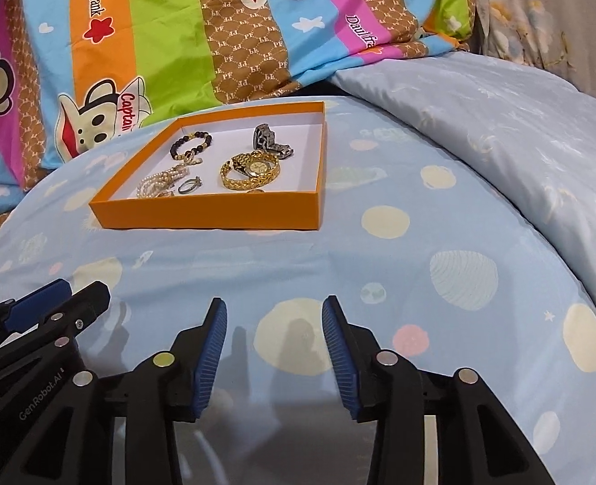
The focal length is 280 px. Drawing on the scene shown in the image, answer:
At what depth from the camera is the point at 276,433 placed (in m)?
0.106

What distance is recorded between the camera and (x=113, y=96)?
1.281ft

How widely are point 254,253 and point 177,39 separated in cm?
48.1

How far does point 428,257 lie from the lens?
0.552 ft

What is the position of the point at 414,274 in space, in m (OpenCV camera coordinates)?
(0.071, 0.020, 0.161)

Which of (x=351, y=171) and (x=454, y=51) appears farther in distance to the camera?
(x=454, y=51)

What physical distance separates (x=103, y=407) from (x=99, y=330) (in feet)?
0.398

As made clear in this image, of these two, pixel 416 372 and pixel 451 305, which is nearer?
pixel 416 372

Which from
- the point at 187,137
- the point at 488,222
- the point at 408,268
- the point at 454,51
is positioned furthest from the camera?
the point at 454,51

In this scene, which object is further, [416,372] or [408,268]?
[408,268]

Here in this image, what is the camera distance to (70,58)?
0.316 metres

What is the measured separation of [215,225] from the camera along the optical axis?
204 mm

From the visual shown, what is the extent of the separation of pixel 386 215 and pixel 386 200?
18 millimetres

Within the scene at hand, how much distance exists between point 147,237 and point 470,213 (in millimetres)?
264

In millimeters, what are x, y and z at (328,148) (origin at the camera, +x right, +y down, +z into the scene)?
(33, -99, 285)

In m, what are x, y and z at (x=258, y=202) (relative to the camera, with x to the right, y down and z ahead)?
(-0.026, -0.027, 0.185)

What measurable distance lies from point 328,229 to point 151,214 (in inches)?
5.53

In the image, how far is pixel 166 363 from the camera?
0.234ft

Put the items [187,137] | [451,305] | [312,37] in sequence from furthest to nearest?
[312,37] > [187,137] > [451,305]

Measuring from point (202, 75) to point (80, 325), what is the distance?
485 mm

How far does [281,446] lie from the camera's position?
0.101 meters

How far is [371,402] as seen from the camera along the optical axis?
0.065 metres

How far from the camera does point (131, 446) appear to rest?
41mm
